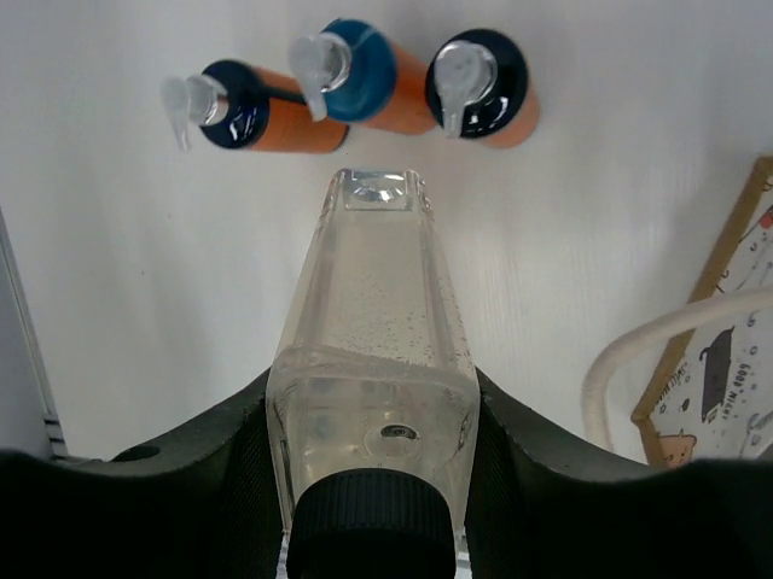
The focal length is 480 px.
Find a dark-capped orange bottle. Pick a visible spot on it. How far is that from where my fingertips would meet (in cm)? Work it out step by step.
Where the fingertips would meet: pixel (374, 357), depth ≈ 14.9 cm
Dark-capped orange bottle: pixel (243, 105), depth ≈ 29.2 cm
Forward = object depth - fingertip depth = 29.2 - 14.9 = 14.3 cm
Right of the fingertips ≈ -8.5 cm
Down from the fingertips ≈ -13.7 cm
Total distance = √(forward² + right² + down²) = √(14.3² + (-8.5)² + (-13.7)²) = 21.6 cm
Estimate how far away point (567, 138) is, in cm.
35.7
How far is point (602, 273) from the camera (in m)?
0.375
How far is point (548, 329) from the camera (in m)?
0.401
